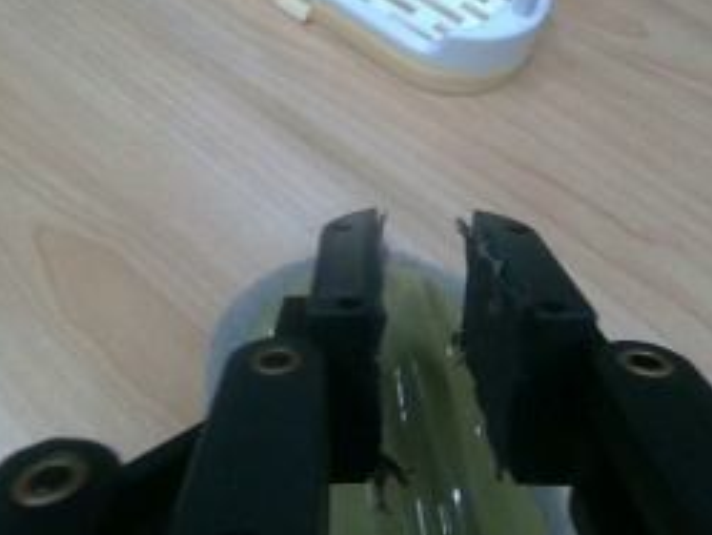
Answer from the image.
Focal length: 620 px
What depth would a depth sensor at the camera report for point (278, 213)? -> 198 mm
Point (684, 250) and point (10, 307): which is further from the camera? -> point (684, 250)
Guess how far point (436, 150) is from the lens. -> 215 mm
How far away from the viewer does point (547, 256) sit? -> 90 mm
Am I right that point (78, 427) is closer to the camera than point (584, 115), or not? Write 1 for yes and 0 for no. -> 1
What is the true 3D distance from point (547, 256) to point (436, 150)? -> 132 mm
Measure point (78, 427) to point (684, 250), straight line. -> 191 mm
